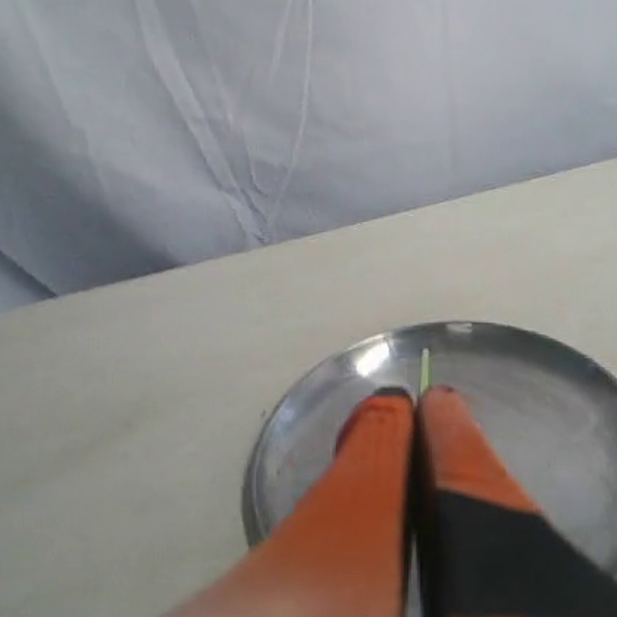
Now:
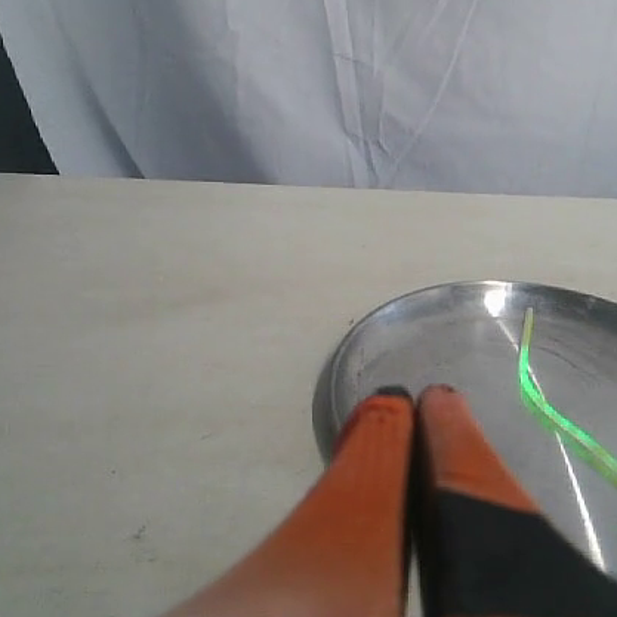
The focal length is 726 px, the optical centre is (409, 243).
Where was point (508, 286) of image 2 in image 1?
[398, 333]
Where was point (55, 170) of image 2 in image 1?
out of view
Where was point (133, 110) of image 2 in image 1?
[3, 225]
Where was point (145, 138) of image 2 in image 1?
[23, 247]
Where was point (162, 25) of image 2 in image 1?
[5, 141]
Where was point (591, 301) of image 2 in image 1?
[472, 327]
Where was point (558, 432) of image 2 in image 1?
hidden
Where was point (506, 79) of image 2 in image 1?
[360, 97]
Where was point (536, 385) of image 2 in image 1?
hidden
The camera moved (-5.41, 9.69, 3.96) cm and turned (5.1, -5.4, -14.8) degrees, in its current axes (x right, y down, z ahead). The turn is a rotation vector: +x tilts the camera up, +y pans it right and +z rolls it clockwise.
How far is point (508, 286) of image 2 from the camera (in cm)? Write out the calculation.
Same point in image 1: (398, 333)
Lens distortion: small
Corrected for the turn = (398, 333) rotated by (-5.1, 5.4, 14.8) degrees = (435, 402)
Parallax in y = 402 - 286 = 116 px
Pixels from centre = 402 - 243 = 159 px
Depth = (focal length * move down - pixels from centre * move ahead) / parallax = (726 * 9.69 - 159 * 3.96) / 116 = (7034.94 - 629.64) / 116 = 6405.3 / 116 = 55.2 cm
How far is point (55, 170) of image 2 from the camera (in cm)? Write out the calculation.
Same point in image 1: out of view, so can't triangulate
Depth ~ 79.6 cm
